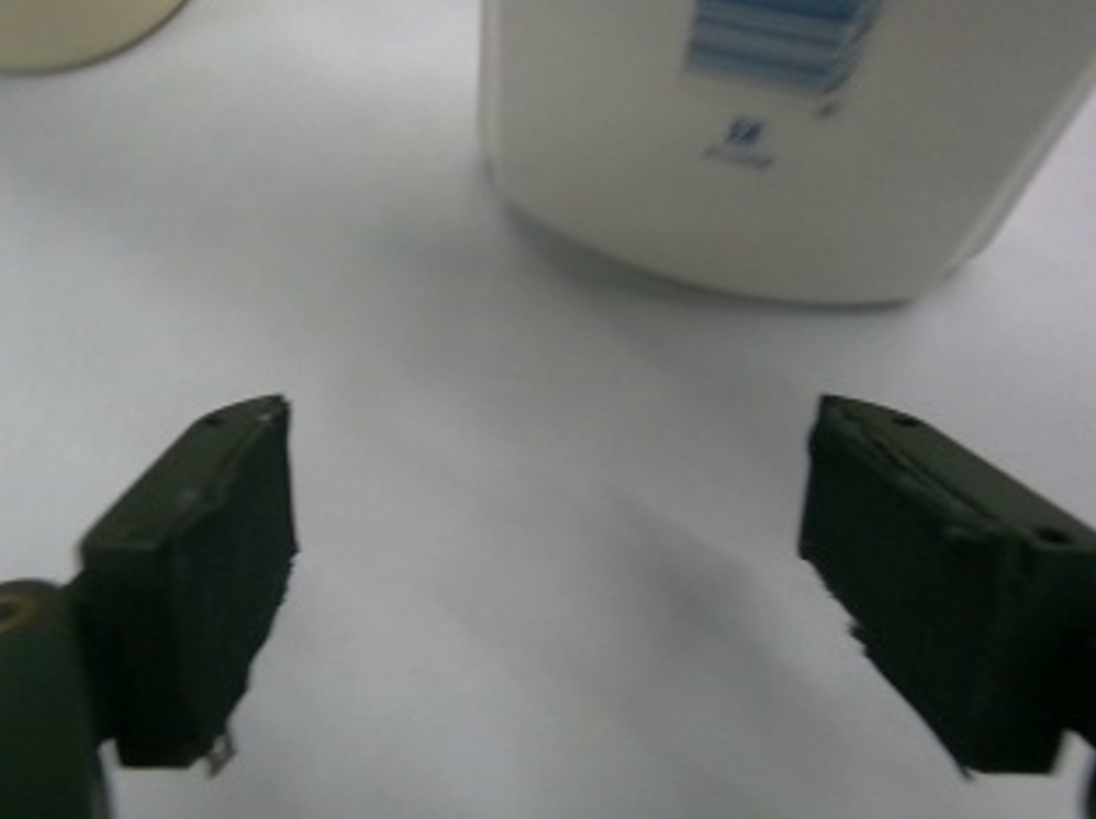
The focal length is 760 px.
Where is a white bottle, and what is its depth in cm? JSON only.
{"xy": [779, 134], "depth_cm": 11.5}
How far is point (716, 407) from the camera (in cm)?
14.2
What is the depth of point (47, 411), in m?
0.150
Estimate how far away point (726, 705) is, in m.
0.118
